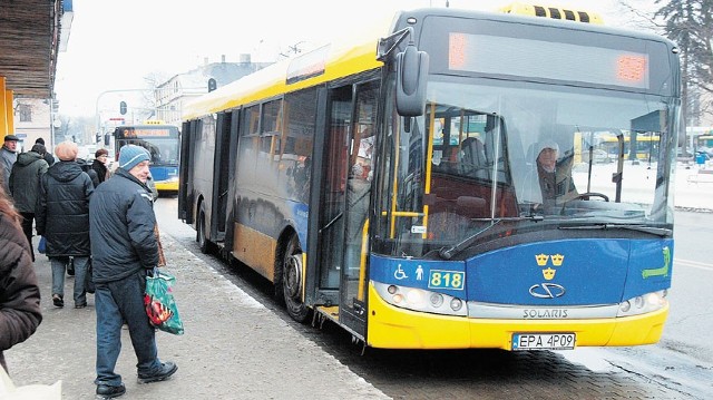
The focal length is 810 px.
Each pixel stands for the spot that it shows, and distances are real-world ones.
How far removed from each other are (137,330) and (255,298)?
4948mm

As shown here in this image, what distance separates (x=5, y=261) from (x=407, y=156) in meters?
3.62

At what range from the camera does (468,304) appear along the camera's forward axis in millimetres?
6094

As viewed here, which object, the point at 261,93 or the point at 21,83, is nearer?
the point at 261,93

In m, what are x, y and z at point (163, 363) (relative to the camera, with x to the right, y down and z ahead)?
(-1.45, 1.22, 6.03)

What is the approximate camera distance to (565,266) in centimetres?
624

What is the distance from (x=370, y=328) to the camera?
6.30 metres

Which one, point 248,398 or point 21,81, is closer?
point 248,398

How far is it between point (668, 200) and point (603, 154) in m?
0.77

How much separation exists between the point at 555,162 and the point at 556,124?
302 mm

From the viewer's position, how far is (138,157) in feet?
18.7

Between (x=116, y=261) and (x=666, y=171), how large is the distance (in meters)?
4.42

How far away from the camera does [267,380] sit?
6102 mm

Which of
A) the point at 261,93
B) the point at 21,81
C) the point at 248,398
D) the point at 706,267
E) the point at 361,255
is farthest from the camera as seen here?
the point at 21,81

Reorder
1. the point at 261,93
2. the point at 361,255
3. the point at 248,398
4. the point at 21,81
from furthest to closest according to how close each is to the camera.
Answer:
the point at 21,81 → the point at 261,93 → the point at 361,255 → the point at 248,398

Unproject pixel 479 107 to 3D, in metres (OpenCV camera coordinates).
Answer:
(0.94, -0.70, 6.15)

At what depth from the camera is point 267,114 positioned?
9.98 m

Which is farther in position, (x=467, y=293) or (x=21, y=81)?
(x=21, y=81)

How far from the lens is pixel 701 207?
29.6 m

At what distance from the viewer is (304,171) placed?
27.2 ft

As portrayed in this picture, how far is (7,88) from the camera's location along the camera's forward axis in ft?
87.6

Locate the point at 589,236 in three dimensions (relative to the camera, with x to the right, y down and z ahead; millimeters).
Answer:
(1824, 287, 6305)

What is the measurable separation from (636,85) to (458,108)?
61.7 inches
